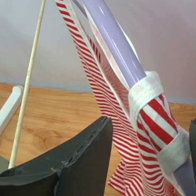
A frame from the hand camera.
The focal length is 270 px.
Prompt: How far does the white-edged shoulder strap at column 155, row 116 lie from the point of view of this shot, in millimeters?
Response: 134 mm

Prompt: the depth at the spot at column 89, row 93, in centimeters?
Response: 75.3 cm

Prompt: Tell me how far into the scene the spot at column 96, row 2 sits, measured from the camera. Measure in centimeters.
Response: 16.1 cm

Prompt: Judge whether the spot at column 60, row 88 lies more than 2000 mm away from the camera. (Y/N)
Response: N

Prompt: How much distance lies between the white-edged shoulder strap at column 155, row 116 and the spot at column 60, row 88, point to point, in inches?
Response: 26.6 in

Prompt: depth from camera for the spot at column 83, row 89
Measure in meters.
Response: 0.761 m

